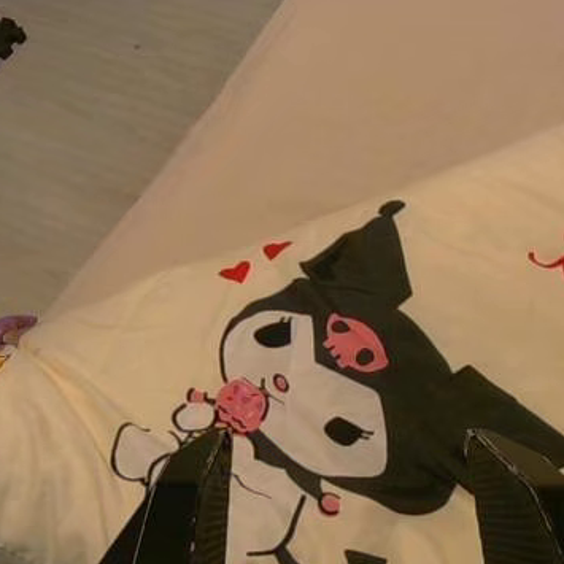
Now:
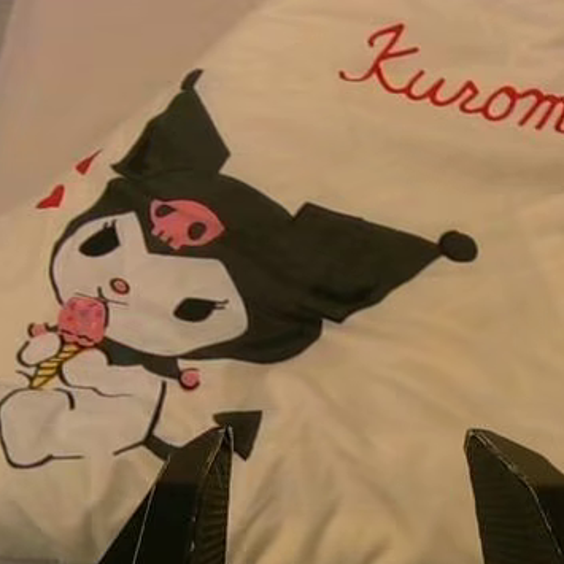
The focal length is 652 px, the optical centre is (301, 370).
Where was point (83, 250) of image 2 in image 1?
[256, 336]
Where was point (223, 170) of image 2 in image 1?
[401, 307]
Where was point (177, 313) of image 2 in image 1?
[326, 429]
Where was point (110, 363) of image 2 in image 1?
[256, 456]
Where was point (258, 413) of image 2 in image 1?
[383, 561]
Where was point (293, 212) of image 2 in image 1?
[454, 369]
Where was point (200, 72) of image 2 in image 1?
[402, 205]
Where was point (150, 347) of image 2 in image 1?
[297, 456]
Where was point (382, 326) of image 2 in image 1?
hidden
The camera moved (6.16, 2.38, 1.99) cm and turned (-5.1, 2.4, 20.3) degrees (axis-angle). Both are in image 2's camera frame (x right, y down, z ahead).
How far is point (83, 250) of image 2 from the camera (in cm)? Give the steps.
Match in image 1: (256, 336)
Lens distortion: small
Without the rotation = (256, 336) rotated by (5.1, -2.4, -20.3) degrees = (209, 301)
Parallax in x = 209 - 83 = 126 px
Pixels from centre = 209 - 301 = -92 px
Depth = (focal length * move right - pixels from centre * move ahead) / parallax = (652 * 6.16 - (-92) * 1.99) / 126 = (4016.32 - (-183.08)) / 126 = 4199.4 / 126 = 33.3 cm
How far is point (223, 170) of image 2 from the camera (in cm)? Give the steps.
Match in image 1: (401, 307)
Lens distortion: small
Without the rotation = (401, 307) rotated by (5.1, -2.4, -20.3) degrees = (336, 223)
Parallax in x = 336 - 223 = 113 px
Pixels from centre = 336 - 301 = 35 px
Depth = (focal length * move right - pixels from centre * move ahead) / parallax = (652 * 6.16 - 35 * 1.99) / 113 = (4016.32 - 69.65) / 113 = 3946.67 / 113 = 34.9 cm
